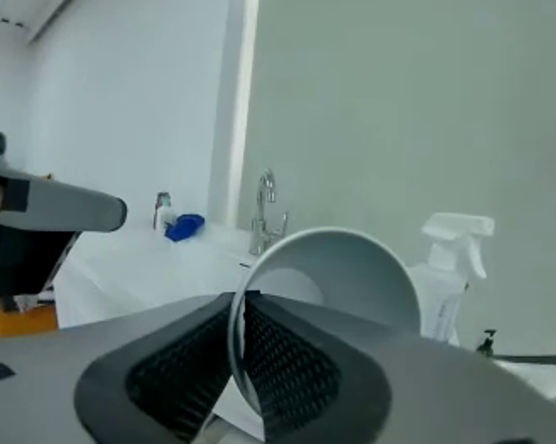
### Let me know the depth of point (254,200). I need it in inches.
Roughly 40.6 inches from the viewpoint.

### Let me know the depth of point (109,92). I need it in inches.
Roughly 45.9 inches from the viewpoint.

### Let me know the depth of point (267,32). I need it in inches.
Roughly 34.7 inches from the viewpoint.

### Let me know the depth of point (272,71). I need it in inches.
Roughly 35.7 inches from the viewpoint.

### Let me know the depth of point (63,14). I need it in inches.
Roughly 61.0 inches from the viewpoint.

